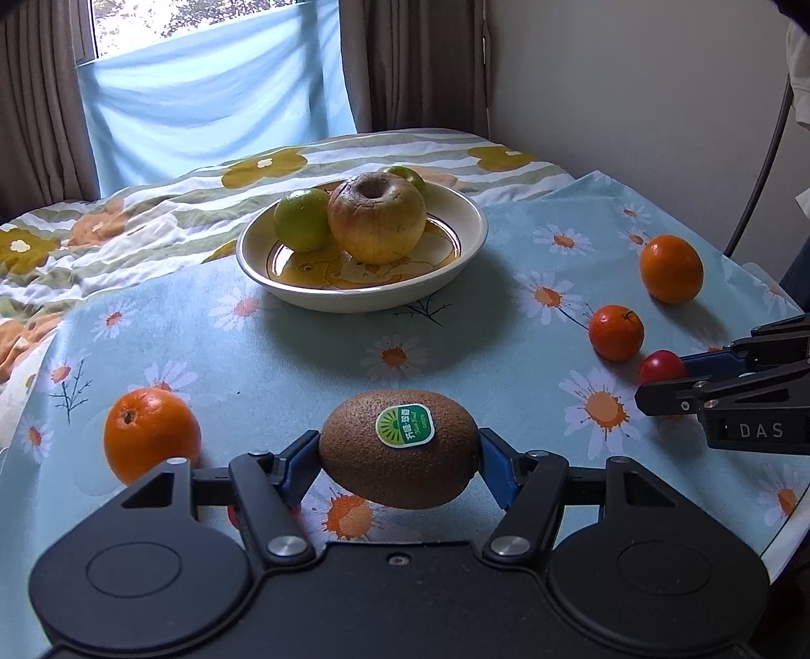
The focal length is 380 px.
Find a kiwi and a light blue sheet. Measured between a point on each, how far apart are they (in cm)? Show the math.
Kiwi: pixel (420, 477), depth ≈ 12.3 cm
Light blue sheet: pixel (257, 83), depth ≈ 112.0 cm
Gap in the image plane ≈ 122.3 cm
Depth gap = 112.0 − 12.3 = 99.7 cm
Distance = √(gap in the image plane² + depth gap²) = √(122.3² + 99.7²) = 157.8 cm
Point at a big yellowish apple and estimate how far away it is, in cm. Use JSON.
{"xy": [375, 214], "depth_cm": 23.9}
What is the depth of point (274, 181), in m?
0.89
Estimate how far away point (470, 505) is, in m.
0.16
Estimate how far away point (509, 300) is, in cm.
26.2
